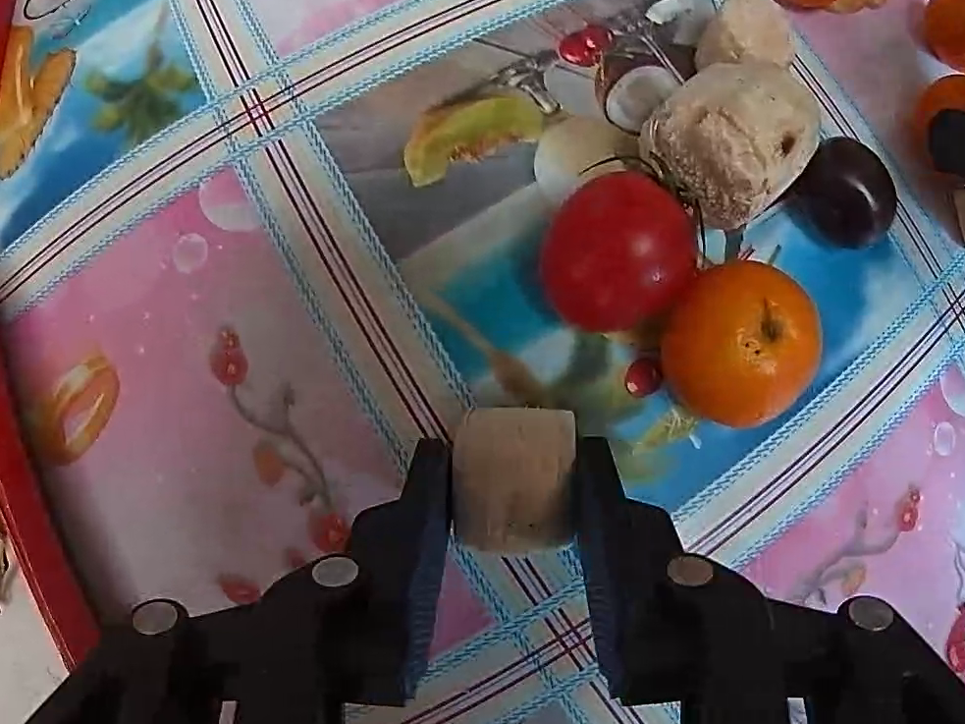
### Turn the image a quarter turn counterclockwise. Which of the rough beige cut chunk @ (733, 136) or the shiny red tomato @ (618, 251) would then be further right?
The shiny red tomato.

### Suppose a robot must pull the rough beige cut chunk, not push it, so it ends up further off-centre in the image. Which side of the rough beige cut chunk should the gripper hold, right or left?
Right.

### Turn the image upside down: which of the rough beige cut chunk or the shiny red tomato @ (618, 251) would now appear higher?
The shiny red tomato.

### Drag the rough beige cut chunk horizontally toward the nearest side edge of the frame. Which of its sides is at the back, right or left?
Left.

